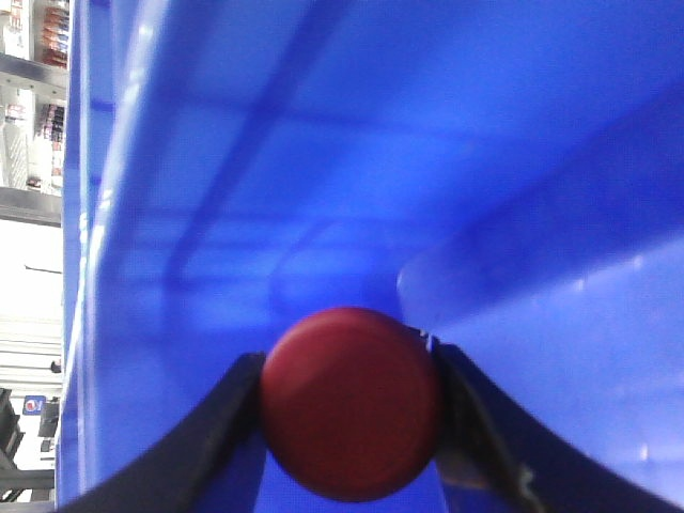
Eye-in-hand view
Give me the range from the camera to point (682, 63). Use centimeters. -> 16 cm.
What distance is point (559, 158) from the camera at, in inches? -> 8 in.
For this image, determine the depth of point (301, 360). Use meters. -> 0.11 m.
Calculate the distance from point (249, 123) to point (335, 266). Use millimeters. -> 137 mm.
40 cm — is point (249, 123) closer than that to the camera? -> Yes.
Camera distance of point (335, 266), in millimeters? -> 276 mm.
